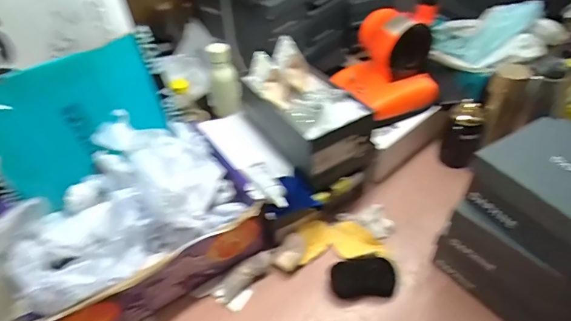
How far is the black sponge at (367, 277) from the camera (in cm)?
73.4
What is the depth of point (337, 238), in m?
0.772
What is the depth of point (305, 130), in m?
0.769
